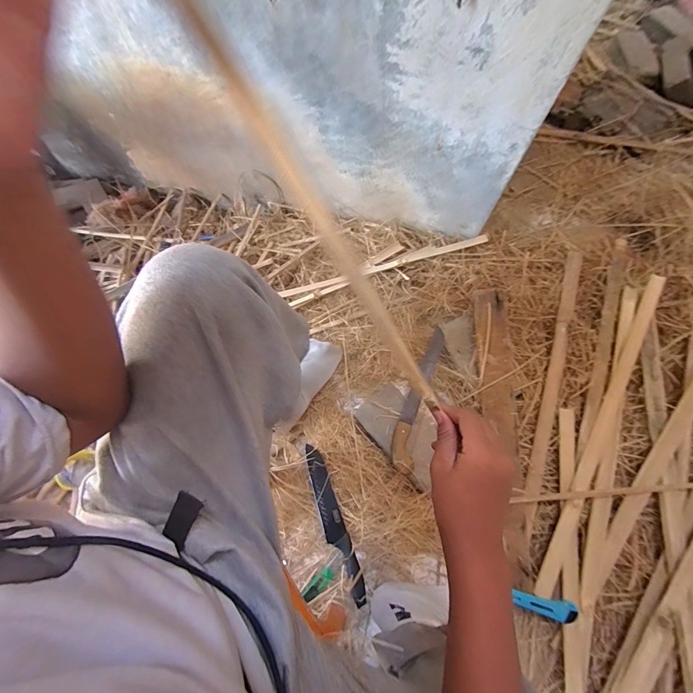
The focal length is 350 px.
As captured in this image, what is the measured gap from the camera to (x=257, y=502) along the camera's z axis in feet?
1.325

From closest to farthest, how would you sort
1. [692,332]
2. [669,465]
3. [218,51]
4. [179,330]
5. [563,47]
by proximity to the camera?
[179,330] < [563,47] < [218,51] < [669,465] < [692,332]

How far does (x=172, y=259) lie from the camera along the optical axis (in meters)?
0.338

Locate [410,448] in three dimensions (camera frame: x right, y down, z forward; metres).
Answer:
(0.124, 0.198, 0.677)

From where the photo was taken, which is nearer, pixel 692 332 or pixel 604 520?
pixel 604 520

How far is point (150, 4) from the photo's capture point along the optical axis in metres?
0.535

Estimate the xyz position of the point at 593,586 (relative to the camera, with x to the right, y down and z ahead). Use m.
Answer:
(0.441, 0.429, 0.622)

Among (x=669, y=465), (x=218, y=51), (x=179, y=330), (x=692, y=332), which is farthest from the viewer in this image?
(x=692, y=332)

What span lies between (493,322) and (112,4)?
848 mm

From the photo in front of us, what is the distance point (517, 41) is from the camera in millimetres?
479

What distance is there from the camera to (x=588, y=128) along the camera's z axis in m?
1.027

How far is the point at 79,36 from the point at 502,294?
3.001 ft

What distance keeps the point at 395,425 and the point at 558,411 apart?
1.133 ft

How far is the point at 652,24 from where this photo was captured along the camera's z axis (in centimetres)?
113.8

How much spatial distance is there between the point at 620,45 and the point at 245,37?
51.64 inches

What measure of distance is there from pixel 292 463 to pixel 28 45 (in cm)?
66.7

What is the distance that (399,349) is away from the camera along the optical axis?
2.580 feet

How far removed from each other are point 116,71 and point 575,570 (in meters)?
1.259

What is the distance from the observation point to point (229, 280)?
1.146 ft

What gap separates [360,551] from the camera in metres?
0.679

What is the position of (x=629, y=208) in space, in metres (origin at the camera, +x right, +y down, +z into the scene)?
(0.725, -0.353, 0.894)

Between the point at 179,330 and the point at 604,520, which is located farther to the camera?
the point at 604,520

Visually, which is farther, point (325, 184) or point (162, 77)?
point (325, 184)
